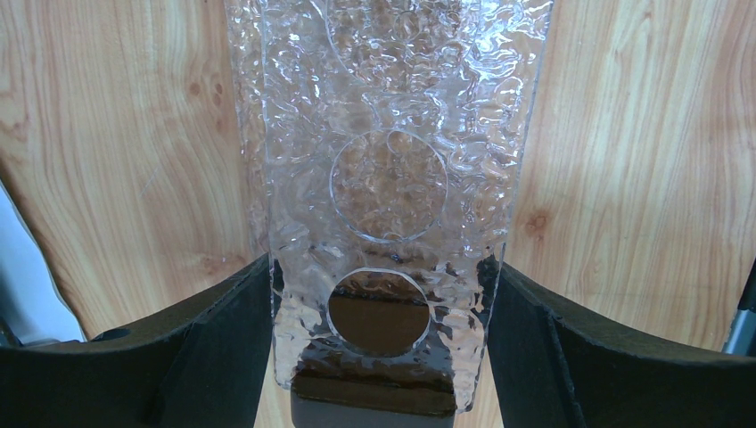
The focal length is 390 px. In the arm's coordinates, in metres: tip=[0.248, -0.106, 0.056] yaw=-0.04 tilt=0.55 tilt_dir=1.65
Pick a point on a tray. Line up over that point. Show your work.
Tray: pixel (388, 178)
Spot straight below the gripper: (381, 262)
Offset right in the image: about 0.003 m
Offset up in the image: about 0.041 m
Image right, in the arm's axes = (cos(yaw), sin(yaw)) = (cos(-0.04), sin(-0.04)) = (0.999, -0.040)
Image up, in the arm's axes = (-sin(yaw), cos(yaw)) = (0.040, 0.999)
Move = offset right * image right + offset up * image up = 0.003 * (0.999, -0.040) + 0.041 * (0.040, 0.999) = (0.005, 0.041) m
Goal = tip + move = (0.248, -0.106) + (0.005, 0.041) = (0.253, -0.065) m
Distance to move = sqrt(0.005^2 + 0.041^2) = 0.041 m
Lined up to begin with (within 0.02 m)? 0.041 >= 0.02, so no
